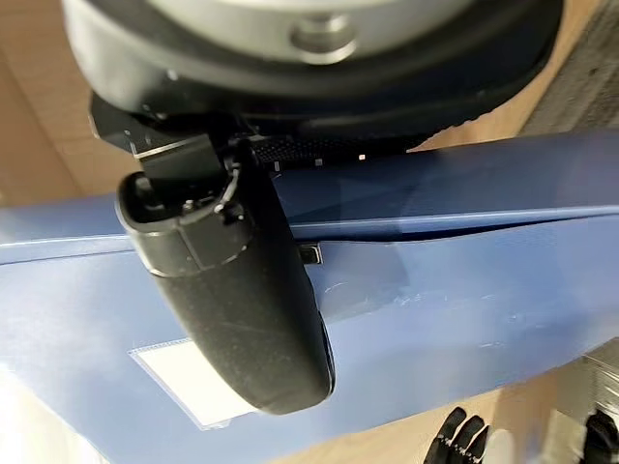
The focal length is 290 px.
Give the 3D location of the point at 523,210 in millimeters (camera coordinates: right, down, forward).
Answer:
(70, -10, 95)

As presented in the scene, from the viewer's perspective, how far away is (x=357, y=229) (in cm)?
9.5

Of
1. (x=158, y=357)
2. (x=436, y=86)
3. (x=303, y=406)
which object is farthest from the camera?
(x=158, y=357)

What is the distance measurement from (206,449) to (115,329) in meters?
0.112

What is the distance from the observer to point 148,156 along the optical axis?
55mm

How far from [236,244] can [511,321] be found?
0.458ft

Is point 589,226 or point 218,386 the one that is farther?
point 218,386

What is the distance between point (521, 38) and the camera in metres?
0.045

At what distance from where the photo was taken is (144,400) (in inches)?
5.75

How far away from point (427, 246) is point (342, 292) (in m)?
0.035

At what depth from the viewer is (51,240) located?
0.325 feet

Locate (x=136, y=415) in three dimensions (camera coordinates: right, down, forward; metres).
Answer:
(-0.088, 0.090, 0.152)

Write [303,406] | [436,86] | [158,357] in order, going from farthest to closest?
[158,357]
[303,406]
[436,86]

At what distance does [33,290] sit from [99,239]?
0.125ft

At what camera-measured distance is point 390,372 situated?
0.513 feet

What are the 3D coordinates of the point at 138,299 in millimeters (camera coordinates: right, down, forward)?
(-63, 22, 110)

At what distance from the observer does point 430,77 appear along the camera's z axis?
5.0 cm

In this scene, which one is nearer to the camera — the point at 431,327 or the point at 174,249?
the point at 174,249

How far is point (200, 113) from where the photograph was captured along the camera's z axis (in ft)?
0.181

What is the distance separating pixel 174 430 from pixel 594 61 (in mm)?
813

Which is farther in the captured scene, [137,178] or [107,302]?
[107,302]

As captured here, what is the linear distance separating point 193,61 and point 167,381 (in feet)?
0.474

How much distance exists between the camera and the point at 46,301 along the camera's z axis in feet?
0.361
